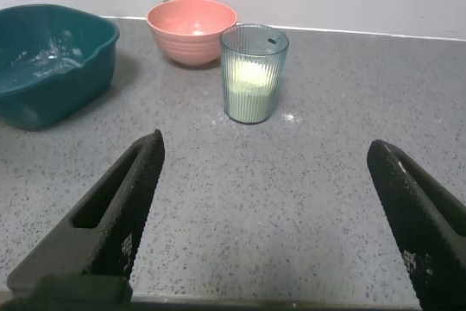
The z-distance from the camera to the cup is 13.0 inches.
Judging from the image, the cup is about 5.1 inches long.
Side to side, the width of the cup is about 2.9 inches.
